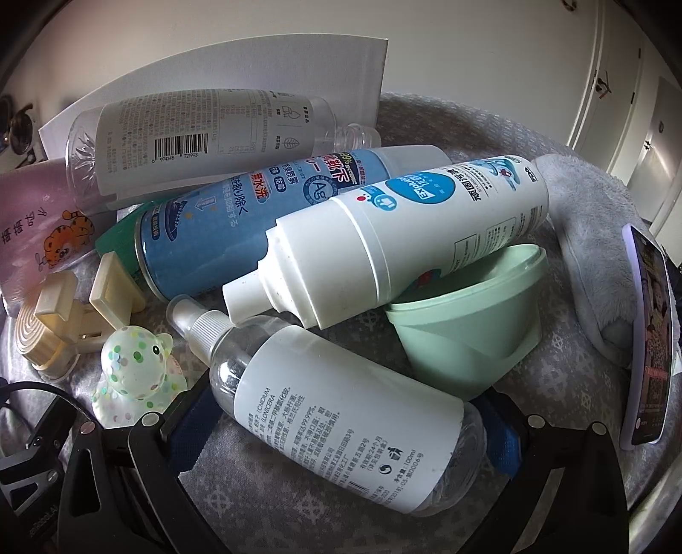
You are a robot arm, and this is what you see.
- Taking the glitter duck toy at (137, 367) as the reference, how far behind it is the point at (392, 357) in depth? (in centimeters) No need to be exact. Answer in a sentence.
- In this image, the point at (392, 357) is behind the glitter duck toy at (137, 367) by roughly 4 cm.
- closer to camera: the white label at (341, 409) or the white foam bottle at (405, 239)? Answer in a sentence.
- Of the two, the white label at (341, 409) and the white foam bottle at (405, 239), the one nearest the camera is the white label.
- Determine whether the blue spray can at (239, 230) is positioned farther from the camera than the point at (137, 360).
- Yes.
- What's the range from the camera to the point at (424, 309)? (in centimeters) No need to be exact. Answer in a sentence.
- The distance from the camera to the point at (424, 309) comes out to 8 cm.
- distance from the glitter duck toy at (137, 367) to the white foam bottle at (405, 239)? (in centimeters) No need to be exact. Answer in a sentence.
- The glitter duck toy at (137, 367) and the white foam bottle at (405, 239) sit about 11 cm from each other.
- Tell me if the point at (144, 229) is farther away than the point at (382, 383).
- Yes.
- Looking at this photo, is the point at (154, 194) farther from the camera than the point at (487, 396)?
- Yes.
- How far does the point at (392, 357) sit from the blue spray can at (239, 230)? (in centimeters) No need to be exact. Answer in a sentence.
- The blue spray can at (239, 230) and the point at (392, 357) sit about 9 cm from each other.
